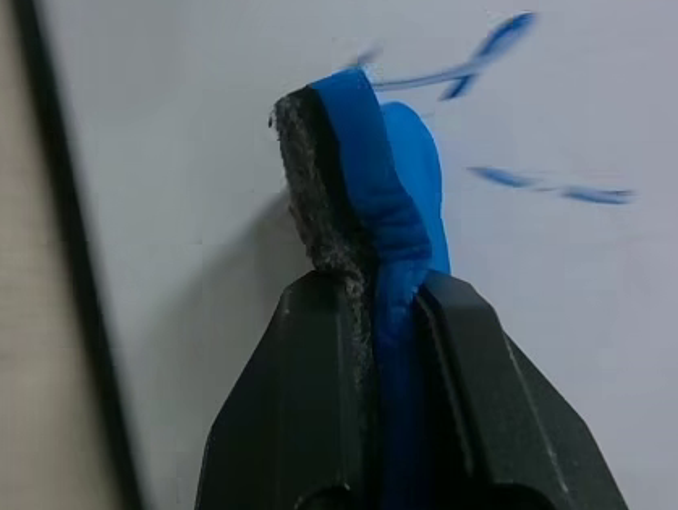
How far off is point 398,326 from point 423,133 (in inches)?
1.61

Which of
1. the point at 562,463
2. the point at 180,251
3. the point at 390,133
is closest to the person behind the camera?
the point at 562,463

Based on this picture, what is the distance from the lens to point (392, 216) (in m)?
0.084

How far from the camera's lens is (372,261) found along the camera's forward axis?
8.4 cm

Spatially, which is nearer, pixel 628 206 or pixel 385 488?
pixel 385 488

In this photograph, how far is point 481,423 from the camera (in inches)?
2.59

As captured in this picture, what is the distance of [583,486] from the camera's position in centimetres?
6.4

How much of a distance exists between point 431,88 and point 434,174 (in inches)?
1.13

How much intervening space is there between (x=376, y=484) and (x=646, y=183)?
0.085m

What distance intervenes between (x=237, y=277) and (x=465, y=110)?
5.6 cm

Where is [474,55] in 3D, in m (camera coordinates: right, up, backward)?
(0.027, 0.040, -0.127)

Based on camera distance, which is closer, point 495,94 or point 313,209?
point 313,209

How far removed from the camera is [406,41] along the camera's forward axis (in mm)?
127

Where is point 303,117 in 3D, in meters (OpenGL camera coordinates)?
(-0.005, 0.020, -0.092)

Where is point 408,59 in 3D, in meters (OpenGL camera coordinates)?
(0.014, 0.039, -0.127)

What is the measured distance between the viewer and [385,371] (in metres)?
0.077

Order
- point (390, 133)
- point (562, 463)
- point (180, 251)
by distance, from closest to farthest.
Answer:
point (562, 463)
point (390, 133)
point (180, 251)

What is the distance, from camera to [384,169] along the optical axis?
0.086 m

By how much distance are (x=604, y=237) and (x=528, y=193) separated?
0.016m

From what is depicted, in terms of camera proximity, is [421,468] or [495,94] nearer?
[421,468]

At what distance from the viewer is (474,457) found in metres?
0.064

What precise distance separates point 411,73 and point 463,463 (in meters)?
0.084

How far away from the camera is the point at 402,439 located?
7.6 cm
